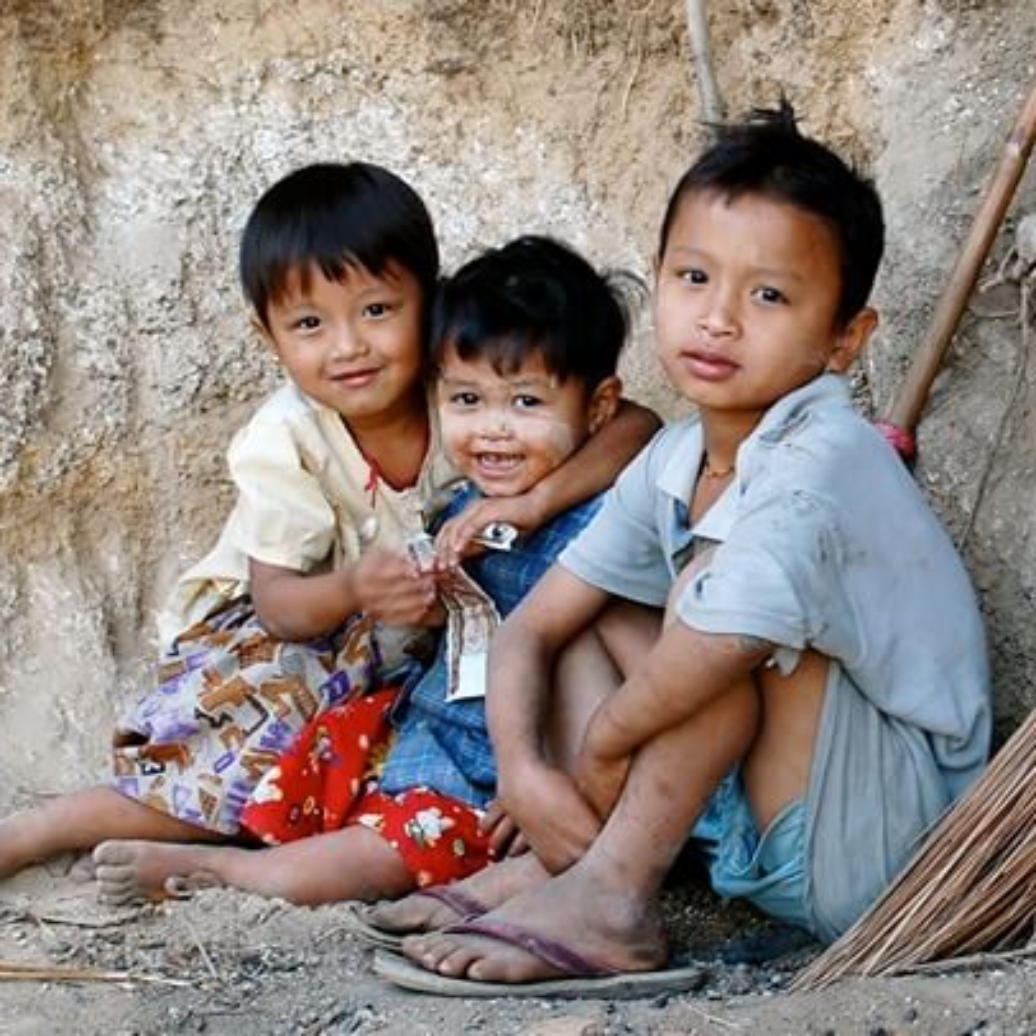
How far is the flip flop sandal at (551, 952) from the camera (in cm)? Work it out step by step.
Opposite edges: (372, 967), (703, 969)
Actual size ≈ 37.2 cm
Size in the image = √((703 - 372)² + (969 - 967)²) = 331 px
Focal length ≈ 2330 px
Distance = focal length × actual size / size in the image = 2330 × 37.2 / 331 = 261.9 cm
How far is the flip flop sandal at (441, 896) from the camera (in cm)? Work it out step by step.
Opposite edges: (361, 936), (476, 898)
Actual size ≈ 14.7 cm
Size in the image = √((476 - 361)² + (936 - 898)²) = 121 px
Distance = focal length × actual size / size in the image = 2330 × 14.7 / 121 = 283.1 cm
